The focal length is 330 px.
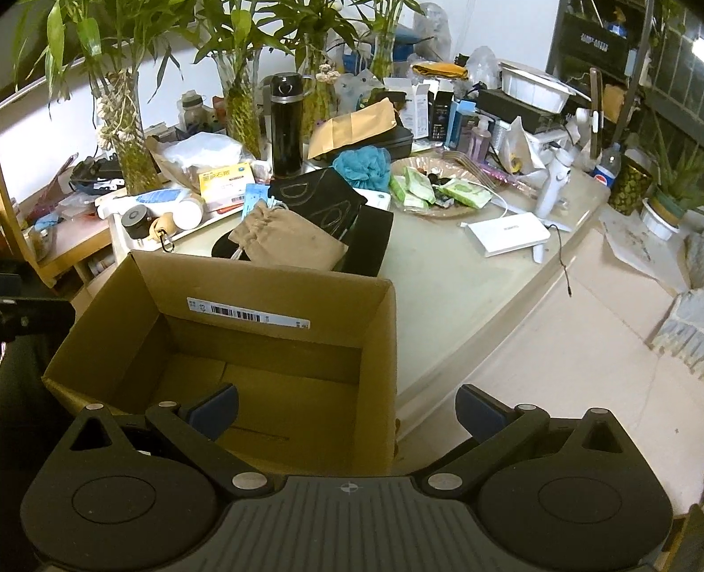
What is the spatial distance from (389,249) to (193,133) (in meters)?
0.76

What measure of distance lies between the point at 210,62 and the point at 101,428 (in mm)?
1270

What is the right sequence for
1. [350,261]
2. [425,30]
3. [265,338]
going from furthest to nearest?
1. [425,30]
2. [350,261]
3. [265,338]

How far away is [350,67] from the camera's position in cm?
118.5

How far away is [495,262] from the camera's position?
561 millimetres

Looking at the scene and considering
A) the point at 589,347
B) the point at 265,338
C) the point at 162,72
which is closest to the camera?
the point at 265,338

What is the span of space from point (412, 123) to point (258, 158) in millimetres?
434

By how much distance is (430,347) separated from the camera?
432mm

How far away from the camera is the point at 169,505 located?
0.04 m

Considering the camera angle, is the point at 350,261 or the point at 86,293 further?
the point at 86,293

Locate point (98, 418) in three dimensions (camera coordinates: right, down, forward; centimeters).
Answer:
(-6.6, 3.3, 6.3)

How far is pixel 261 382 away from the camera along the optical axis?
0.36 metres

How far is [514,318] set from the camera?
1.926 ft

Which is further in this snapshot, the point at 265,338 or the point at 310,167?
the point at 310,167

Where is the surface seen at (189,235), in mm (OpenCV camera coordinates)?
(-294, -95, 551)

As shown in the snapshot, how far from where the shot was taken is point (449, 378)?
46.5cm

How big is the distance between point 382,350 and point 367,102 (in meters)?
0.81

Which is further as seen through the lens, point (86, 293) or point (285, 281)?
point (86, 293)

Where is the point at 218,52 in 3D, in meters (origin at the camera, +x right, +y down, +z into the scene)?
(-0.269, -0.487, 0.524)

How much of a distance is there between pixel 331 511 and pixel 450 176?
0.78 meters

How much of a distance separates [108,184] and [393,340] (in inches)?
34.28

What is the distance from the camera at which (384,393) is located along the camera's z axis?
0.662 ft

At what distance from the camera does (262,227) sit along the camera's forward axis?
0.40 meters
